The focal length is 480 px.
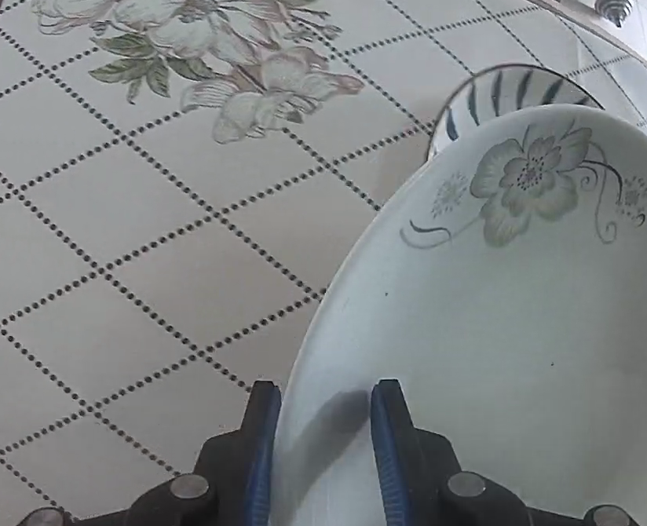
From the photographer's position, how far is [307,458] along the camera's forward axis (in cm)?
10.2

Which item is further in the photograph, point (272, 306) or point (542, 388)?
point (272, 306)

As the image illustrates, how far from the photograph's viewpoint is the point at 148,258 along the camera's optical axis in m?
0.216

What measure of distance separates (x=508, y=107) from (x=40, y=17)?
0.277 m

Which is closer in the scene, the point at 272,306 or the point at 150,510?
the point at 150,510

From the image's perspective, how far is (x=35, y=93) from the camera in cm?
20.6

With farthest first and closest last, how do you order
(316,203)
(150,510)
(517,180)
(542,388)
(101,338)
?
(316,203) → (101,338) → (542,388) → (517,180) → (150,510)

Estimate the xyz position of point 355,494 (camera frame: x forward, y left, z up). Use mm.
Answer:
(112, -8, -59)

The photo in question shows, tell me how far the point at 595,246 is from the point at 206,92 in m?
0.192

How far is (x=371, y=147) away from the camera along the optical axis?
9.83 inches

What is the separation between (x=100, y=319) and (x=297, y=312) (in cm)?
9.5

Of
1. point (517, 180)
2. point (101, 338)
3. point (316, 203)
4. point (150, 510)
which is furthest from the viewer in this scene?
point (316, 203)

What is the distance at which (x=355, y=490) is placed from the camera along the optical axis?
0.113m

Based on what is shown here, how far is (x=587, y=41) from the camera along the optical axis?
1.010ft

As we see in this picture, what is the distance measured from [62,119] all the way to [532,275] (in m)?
0.222

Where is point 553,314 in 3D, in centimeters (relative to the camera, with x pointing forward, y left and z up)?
(14.3, -7.5, -1.7)

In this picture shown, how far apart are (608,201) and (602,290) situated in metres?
0.031

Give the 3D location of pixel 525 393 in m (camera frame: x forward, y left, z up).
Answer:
(0.144, -0.066, -0.043)

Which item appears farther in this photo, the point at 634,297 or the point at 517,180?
the point at 634,297

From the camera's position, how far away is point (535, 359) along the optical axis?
14.4 cm

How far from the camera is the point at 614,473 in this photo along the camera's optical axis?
0.153m

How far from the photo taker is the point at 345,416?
0.359 feet

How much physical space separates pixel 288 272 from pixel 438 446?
159 mm
